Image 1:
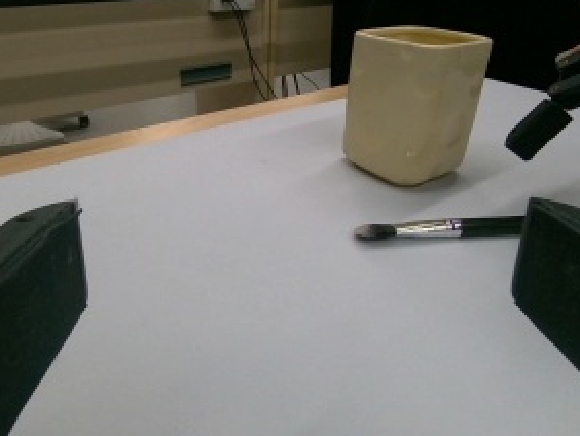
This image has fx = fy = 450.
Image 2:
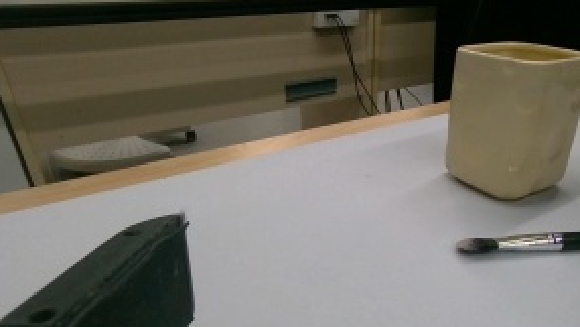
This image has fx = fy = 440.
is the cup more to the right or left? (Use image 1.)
Right
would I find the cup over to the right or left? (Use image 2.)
Right
